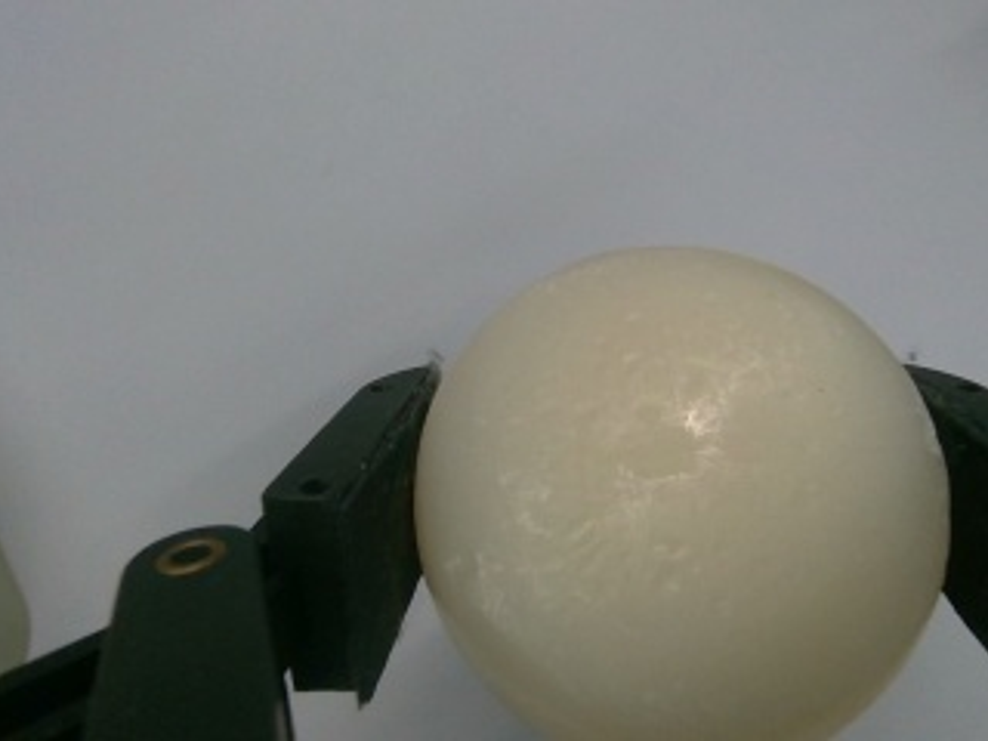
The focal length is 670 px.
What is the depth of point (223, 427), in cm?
17.0
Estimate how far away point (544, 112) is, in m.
0.229
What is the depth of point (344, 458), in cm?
7.3
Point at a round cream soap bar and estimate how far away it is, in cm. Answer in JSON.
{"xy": [680, 486], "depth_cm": 7.0}
